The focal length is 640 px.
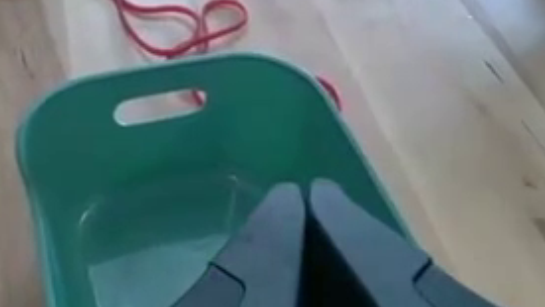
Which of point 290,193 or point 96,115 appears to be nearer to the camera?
point 290,193

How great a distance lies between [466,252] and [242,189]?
3.65 inches

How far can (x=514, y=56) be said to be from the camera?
34.6 cm

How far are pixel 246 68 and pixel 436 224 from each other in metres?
0.104

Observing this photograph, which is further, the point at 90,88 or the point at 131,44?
the point at 131,44

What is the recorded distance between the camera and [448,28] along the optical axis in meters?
0.354

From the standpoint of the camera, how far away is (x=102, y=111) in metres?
0.225

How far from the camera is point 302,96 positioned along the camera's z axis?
0.230m

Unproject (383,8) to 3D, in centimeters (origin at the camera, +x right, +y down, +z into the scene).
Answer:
(6.2, -8.1, 35.8)

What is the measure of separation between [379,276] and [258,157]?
18.2 centimetres

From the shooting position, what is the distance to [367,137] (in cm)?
29.6

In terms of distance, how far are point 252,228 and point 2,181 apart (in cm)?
19.8

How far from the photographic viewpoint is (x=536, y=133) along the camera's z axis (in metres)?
0.311

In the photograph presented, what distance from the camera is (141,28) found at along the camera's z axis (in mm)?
320

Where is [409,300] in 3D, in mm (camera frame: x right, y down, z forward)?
(14, 15, 68)

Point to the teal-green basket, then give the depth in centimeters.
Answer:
[199, 208], 25.2 centimeters

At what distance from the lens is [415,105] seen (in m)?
0.312

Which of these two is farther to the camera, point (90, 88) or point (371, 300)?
point (90, 88)
